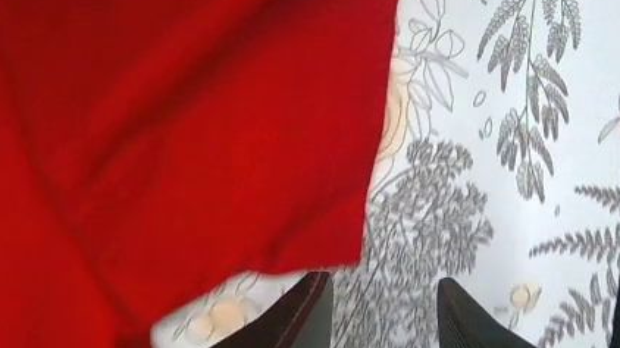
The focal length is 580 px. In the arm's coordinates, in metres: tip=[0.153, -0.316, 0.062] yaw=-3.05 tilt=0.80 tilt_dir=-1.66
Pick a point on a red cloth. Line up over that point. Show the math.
Red cloth: pixel (159, 35)
Where the gripper would land: (357, 258)
Gap right in the picture: about -0.060 m
Gap up in the picture: about 0.070 m
Picture right, in the arm's axes = (cos(yaw), sin(yaw)) = (cos(-3.05), sin(-3.05)) = (-0.996, -0.091)
Picture up, in the arm's axes = (-sin(yaw), cos(yaw)) = (0.091, -0.996)
Move = gap right * picture right + gap up * picture up = -0.060 * (-0.996, -0.091) + 0.070 * (0.091, -0.996) = (0.066, -0.064) m
Goal = tip + move = (0.153, -0.316) + (0.066, -0.064) = (0.219, -0.380) m
Distance to move = sqrt(0.066^2 + (-0.064)^2) = 0.092 m
Lined up to begin with (within 0.02 m)? 0.092 >= 0.02, so no
